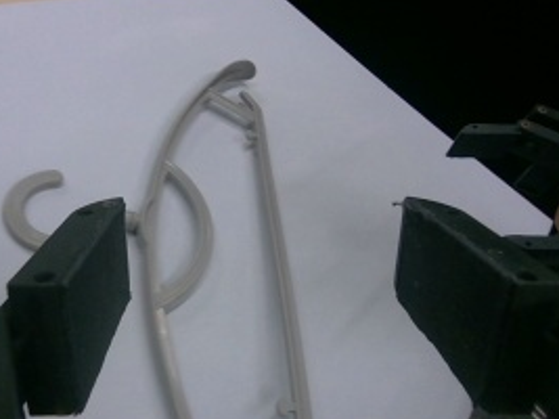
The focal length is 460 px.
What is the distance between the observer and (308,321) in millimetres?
329

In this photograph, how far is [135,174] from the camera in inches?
13.07

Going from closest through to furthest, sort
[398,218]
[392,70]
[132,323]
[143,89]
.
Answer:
[132,323], [143,89], [398,218], [392,70]

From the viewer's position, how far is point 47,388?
0.07 m

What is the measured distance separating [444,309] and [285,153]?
1.158 ft

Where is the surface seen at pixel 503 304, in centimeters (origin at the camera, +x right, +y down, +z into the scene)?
(3.4, 1.4, 7.3)

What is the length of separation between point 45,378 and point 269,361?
239mm

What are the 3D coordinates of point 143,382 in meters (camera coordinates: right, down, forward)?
(-0.076, 0.096, 0.248)

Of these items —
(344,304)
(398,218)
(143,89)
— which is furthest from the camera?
(398,218)

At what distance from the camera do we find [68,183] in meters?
0.30

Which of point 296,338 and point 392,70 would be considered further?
point 392,70

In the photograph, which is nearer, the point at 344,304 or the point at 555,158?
the point at 555,158

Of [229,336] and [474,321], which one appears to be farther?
[229,336]

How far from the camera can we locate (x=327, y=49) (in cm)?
61.6

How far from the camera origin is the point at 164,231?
0.31m

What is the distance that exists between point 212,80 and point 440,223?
360 millimetres

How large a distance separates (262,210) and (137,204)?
10.4 cm

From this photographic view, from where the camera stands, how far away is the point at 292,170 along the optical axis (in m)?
0.42

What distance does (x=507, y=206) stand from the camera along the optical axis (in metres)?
0.57

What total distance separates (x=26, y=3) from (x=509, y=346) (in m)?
0.46

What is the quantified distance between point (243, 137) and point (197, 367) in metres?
0.22

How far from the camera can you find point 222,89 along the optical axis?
17.33 inches

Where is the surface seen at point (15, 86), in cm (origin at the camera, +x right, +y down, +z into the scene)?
(-20.2, -9.4, 32.5)
